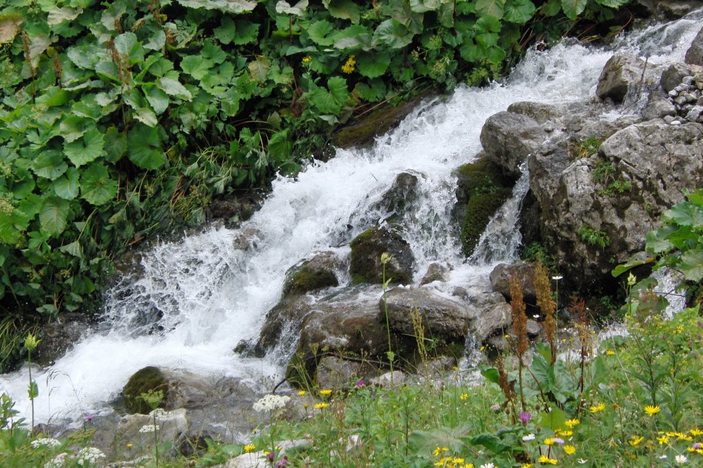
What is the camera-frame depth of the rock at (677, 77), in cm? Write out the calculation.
Edge pixels: (660, 85), (687, 65)
True span across the view ≈ 27.0 cm
Span in pixels = √((687 - 660)² + (85 - 65)²) = 34 px
Focal length ≈ 1430 px
Distance from the camera = focal length · true span / span in pixels = 1430 · 27.0 / 34 = 1135.6 cm
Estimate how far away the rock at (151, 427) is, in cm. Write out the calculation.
Edge pixels: (116, 431), (188, 423)
True span across the view ≈ 38.0 cm
Span in pixels = √((188 - 116)² + (431 - 423)²) = 72 px
Distance from the camera = focal length · true span / span in pixels = 1430 · 38.0 / 72 = 754.7 cm
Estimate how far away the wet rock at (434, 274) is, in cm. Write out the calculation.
Edge pixels: (421, 279), (449, 274)
True span across the view ≈ 22.3 cm
Span in pixels = √((449 - 421)² + (279 - 274)²) = 28 px
Distance from the camera = focal length · true span / span in pixels = 1430 · 22.3 / 28 = 1138.9 cm
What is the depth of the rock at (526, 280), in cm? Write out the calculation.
Edge pixels: (490, 281), (534, 281)
True span across the view ≈ 32.3 cm
Span in pixels = 534 - 490 = 44 px
Distance from the camera = focal length · true span / span in pixels = 1430 · 32.3 / 44 = 1049.7 cm
